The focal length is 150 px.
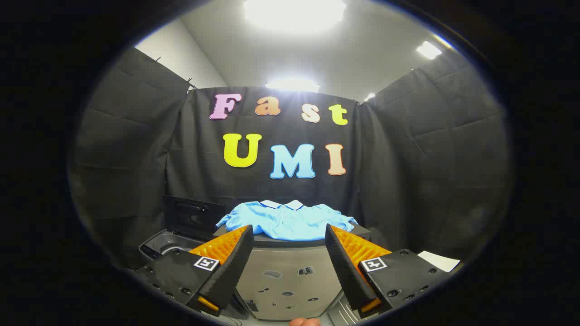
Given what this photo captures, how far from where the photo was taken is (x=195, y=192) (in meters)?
0.963

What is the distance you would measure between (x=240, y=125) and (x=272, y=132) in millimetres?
297

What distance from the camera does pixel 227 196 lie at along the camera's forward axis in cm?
105.9

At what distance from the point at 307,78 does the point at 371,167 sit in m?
2.635

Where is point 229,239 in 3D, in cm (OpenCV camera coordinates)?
(-5.8, 7.3, 11.0)

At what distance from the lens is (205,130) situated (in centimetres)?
107.0

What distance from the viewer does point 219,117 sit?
112.1 centimetres

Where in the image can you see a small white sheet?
(438, 260)

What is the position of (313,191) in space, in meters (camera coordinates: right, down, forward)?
(0.154, 0.206, 1.179)

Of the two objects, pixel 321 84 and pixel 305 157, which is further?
pixel 321 84

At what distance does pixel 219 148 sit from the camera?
1114mm

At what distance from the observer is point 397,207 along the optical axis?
81.2 centimetres

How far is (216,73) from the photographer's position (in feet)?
6.735

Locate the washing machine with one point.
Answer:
(165,242)

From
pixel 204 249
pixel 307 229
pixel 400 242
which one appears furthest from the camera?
pixel 400 242

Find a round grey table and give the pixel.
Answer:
(290, 267)

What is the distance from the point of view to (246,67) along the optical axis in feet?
7.193

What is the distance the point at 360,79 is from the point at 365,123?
2.074 metres

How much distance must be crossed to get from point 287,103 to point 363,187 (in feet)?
3.585

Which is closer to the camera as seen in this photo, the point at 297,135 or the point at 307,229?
the point at 307,229

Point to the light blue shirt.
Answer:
(287, 222)
